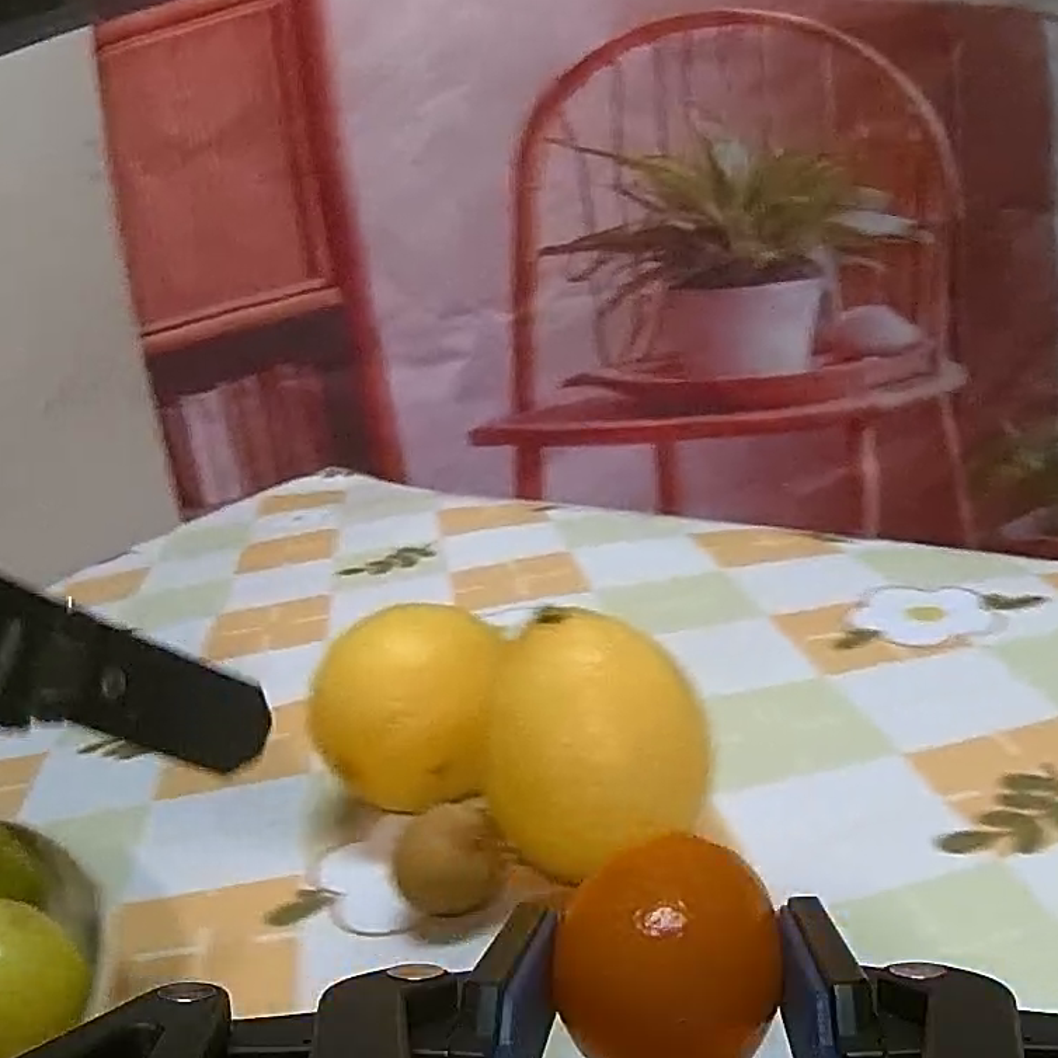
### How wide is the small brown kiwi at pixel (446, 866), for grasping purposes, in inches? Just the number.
1.0

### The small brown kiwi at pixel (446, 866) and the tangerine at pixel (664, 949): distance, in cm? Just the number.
11.3

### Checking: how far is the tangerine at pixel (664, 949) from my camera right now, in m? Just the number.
0.129

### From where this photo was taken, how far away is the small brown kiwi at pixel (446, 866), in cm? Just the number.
23.0

